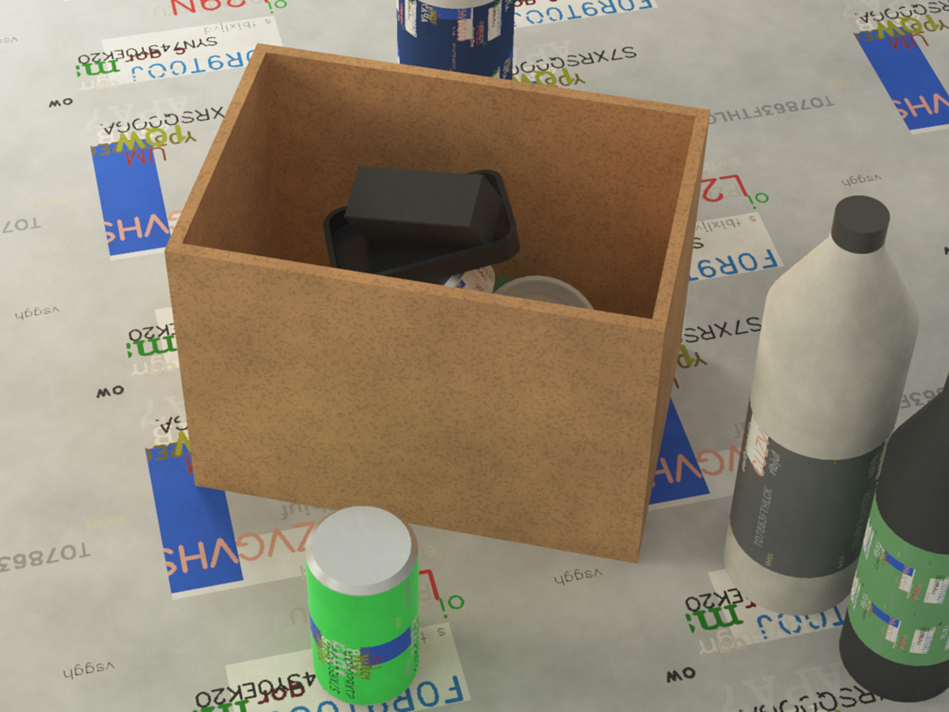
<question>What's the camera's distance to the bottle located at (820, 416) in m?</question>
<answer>1.20 m.</answer>
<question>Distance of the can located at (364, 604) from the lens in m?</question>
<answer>1.21 m.</answer>
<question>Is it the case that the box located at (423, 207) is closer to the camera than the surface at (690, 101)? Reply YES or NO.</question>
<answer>YES.</answer>
